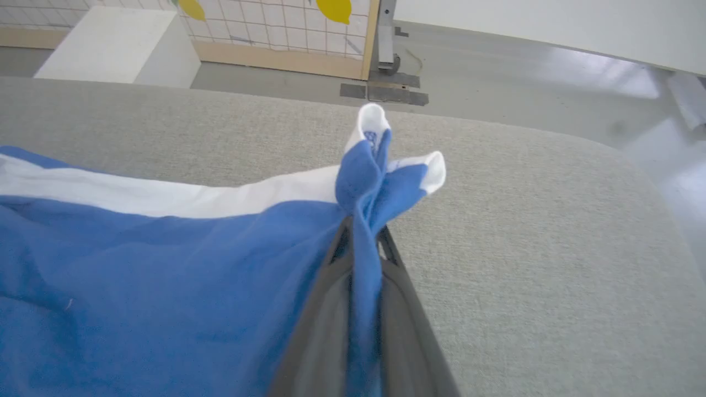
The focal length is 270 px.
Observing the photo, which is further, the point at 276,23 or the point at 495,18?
the point at 495,18

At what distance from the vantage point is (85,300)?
153 millimetres

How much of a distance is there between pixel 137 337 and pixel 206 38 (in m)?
0.779

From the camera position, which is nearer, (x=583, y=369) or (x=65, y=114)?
(x=583, y=369)

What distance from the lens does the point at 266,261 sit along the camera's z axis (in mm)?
161

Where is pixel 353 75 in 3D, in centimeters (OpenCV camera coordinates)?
(0.3, -34.4, 76.3)

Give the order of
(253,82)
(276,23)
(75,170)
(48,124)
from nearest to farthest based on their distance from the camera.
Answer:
1. (75,170)
2. (48,124)
3. (276,23)
4. (253,82)

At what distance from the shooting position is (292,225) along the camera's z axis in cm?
16.7

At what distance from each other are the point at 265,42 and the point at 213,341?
739 millimetres

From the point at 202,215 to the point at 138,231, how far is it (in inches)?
1.60

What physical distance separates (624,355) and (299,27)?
77.3 cm

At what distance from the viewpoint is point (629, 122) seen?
83.7cm

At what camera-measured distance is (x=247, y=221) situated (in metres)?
0.180

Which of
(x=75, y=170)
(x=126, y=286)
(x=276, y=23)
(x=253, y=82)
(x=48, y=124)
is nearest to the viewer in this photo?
(x=126, y=286)

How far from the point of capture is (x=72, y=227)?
0.553 feet

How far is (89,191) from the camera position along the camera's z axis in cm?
17.8

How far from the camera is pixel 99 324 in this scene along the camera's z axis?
0.493ft

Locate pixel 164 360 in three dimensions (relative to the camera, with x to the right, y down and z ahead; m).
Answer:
(-0.103, 0.089, 0.145)

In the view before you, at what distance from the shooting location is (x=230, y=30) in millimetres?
669

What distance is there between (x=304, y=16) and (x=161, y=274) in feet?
2.167

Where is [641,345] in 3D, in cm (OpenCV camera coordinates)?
(21.2, 10.9, 19.0)

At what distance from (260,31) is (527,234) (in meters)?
0.731

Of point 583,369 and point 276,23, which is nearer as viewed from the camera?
point 583,369
